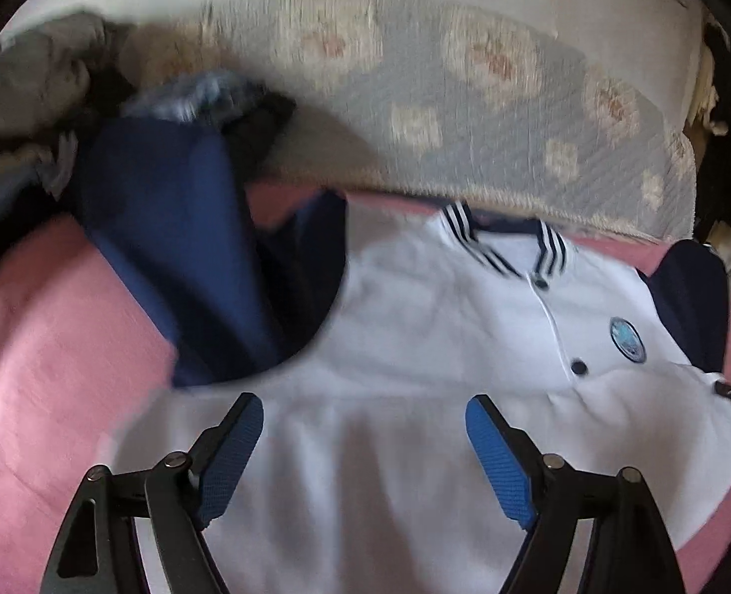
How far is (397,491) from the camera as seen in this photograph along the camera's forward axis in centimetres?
13.5

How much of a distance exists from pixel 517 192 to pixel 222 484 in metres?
0.550

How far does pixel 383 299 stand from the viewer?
0.241 meters

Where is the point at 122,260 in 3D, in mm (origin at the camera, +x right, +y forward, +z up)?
(-204, 198, 34)

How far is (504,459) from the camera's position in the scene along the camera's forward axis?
0.077 m

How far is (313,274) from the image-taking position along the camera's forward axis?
233 mm

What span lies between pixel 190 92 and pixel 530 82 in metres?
0.542

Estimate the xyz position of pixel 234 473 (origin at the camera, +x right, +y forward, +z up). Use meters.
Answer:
(-0.041, 0.078, -0.055)

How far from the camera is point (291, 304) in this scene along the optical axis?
8.28 inches

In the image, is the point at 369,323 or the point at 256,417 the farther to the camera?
the point at 369,323

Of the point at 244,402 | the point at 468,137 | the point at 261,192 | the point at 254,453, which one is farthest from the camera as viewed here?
the point at 468,137

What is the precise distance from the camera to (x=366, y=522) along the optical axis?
11.8 centimetres

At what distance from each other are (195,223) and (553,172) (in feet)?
1.875

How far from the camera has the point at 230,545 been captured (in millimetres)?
97

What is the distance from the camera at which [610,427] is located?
163 millimetres

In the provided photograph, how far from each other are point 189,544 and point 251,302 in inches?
6.44

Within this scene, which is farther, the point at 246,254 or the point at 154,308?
the point at 246,254

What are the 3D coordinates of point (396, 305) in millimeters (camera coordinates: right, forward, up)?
(24, 239, -7)

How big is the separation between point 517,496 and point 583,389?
0.193 m

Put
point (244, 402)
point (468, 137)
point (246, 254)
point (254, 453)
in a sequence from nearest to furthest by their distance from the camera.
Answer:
point (244, 402), point (254, 453), point (246, 254), point (468, 137)

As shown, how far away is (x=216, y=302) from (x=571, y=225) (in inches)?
22.49

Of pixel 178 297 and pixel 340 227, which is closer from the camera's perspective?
pixel 178 297

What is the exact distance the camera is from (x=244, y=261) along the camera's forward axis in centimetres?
20.5
